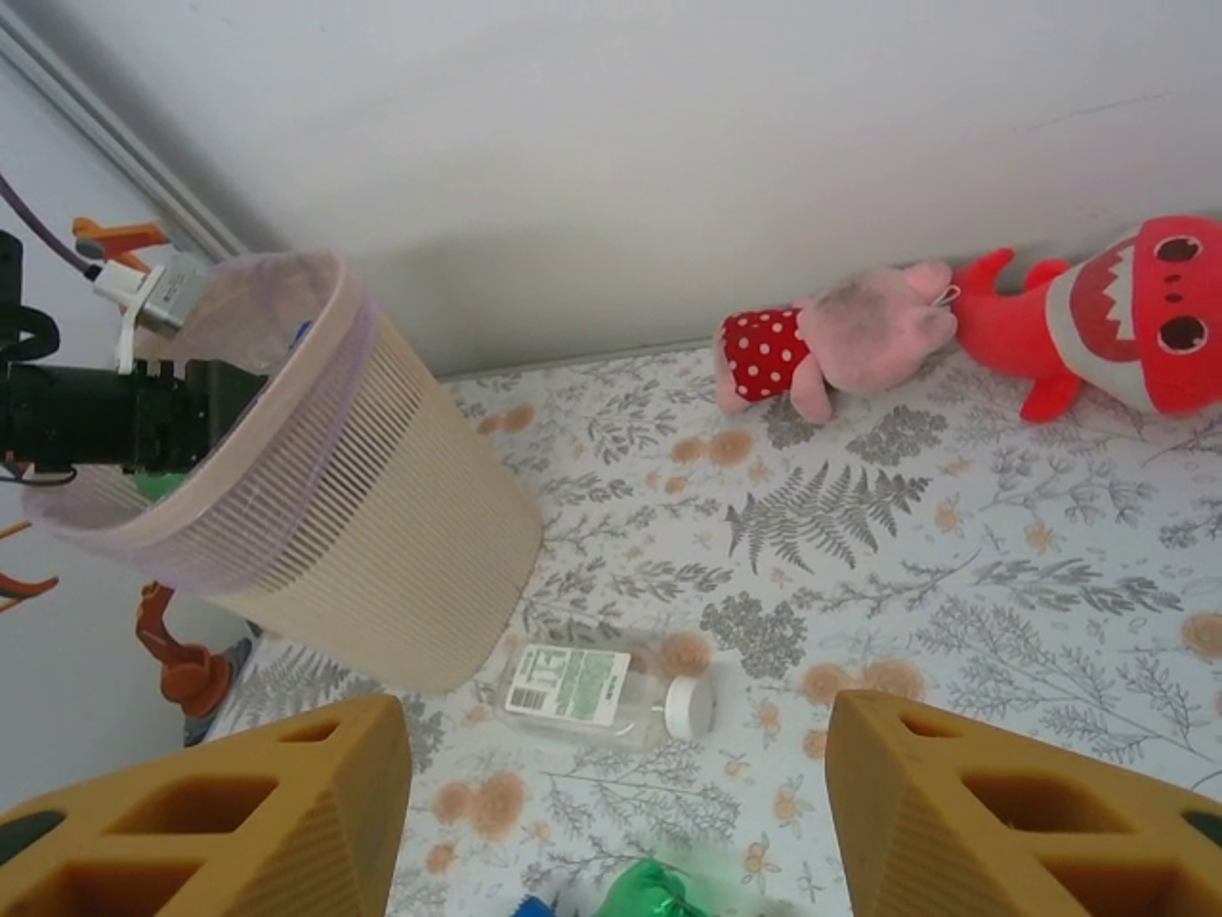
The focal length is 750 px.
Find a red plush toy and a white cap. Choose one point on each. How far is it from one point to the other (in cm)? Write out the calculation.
Red plush toy: pixel (1127, 323), depth ≈ 46.3 cm
White cap: pixel (690, 696), depth ≈ 49.0 cm
Difference in the image plane ≈ 36.0 cm
Depth difference = 49.0 - 46.3 = 2.7 cm
Distance = √(difference in the image plane² + depth difference²) = √(36.0² + 2.7²) = 36.1 cm
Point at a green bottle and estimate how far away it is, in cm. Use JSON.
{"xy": [646, 889], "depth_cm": 42.3}
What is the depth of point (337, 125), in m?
0.720
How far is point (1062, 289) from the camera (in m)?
0.501
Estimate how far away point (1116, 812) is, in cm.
6.4
